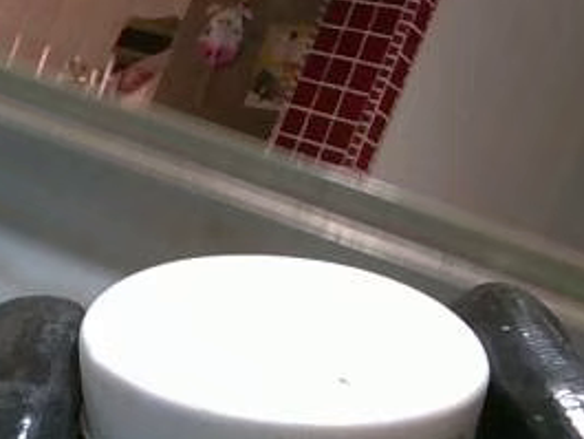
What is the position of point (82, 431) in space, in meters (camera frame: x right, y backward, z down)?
(-0.018, -0.073, 0.018)

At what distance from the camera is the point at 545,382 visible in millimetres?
77

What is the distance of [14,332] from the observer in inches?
3.13

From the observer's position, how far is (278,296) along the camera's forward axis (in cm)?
8.6

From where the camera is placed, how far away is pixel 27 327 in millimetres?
80

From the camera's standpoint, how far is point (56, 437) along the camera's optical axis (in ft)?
0.224

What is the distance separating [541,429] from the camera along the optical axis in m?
0.073

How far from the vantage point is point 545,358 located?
3.16 inches

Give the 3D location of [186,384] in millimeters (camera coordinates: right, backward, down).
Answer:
(-8, -68, 13)

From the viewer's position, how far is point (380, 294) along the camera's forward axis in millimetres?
90

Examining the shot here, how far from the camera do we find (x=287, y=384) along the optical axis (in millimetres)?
70
